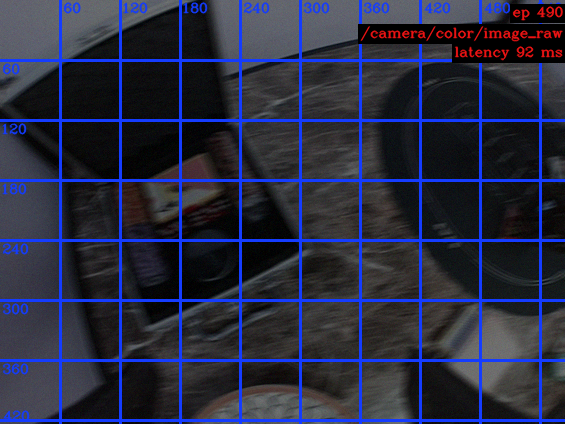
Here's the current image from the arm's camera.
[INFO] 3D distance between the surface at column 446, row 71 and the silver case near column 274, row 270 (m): 0.493
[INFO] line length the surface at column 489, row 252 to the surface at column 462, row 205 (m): 0.077
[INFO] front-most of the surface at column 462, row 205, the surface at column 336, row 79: surface at column 462, row 205
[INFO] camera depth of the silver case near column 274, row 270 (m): 0.318
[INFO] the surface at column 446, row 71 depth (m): 0.475
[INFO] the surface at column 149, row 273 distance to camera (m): 0.309
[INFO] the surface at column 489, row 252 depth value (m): 0.339
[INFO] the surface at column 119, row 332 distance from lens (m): 0.324
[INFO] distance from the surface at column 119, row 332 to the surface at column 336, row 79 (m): 0.496
